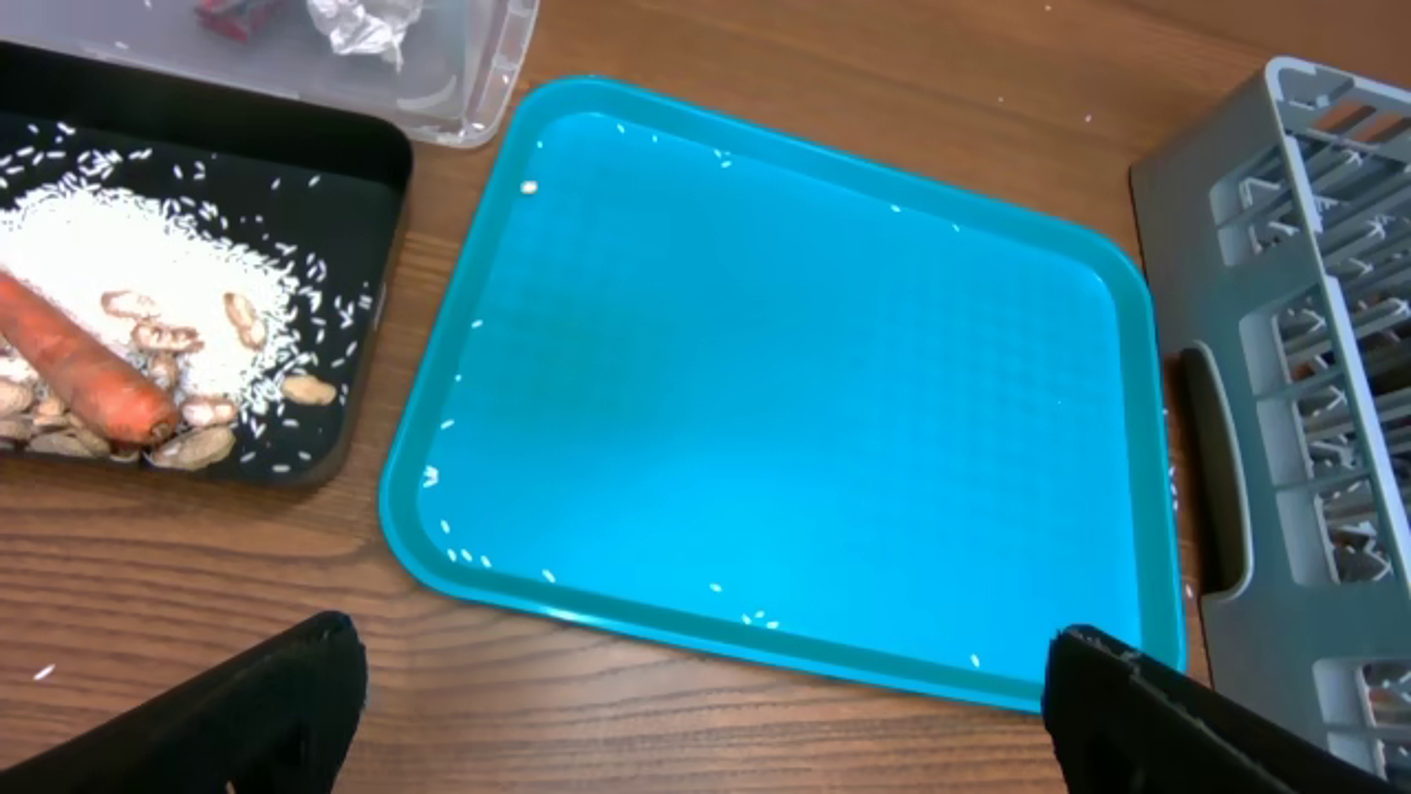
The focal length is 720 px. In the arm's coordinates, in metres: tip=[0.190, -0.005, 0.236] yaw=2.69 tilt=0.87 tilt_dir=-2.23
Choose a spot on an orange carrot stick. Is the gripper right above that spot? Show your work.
Orange carrot stick: at (120, 404)
Where the gripper would land: (572, 679)
Offset right in the image ≈ -0.188 m
Offset up in the image ≈ 0.098 m
Image right, in the arm's axes = (cos(yaw), sin(yaw)) = (cos(2.69), sin(2.69)) = (-0.900, 0.436)
Image up, in the arm's axes = (-sin(yaw), cos(yaw)) = (-0.436, -0.900)
Move = offset right × image right + offset up × image up = -0.188 × (-0.900, 0.436) + 0.098 × (-0.436, -0.900) = (0.126, -0.170) m
Target = tip + move = (0.190, -0.005) + (0.126, -0.170) = (0.316, -0.175) m
Distance to move = √(0.126² + (-0.170)²) = 0.212 m
Lined up (within 0.02 m)? 0.212 ≥ 0.02, so no
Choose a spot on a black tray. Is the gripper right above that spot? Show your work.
Black tray: at (261, 140)
Where the gripper would land: (572, 679)
Offset right in the image ≈ -0.175 m
Offset up in the image ≈ 0.249 m
Image right, in the arm's axes = (cos(yaw), sin(yaw)) = (cos(2.69), sin(2.69)) = (-0.900, 0.436)
Image up, in the arm's axes = (-sin(yaw), cos(yaw)) = (-0.436, -0.900)
Move = offset right × image right + offset up × image up = -0.175 × (-0.900, 0.436) + 0.249 × (-0.436, -0.900) = (0.049, -0.300) m
Target = tip + move = (0.190, -0.005) + (0.049, -0.300) = (0.239, -0.305) m
Distance to move = √(0.049² + (-0.300)²) = 0.304 m
Lined up (within 0.02 m)? 0.304 ≥ 0.02, so no
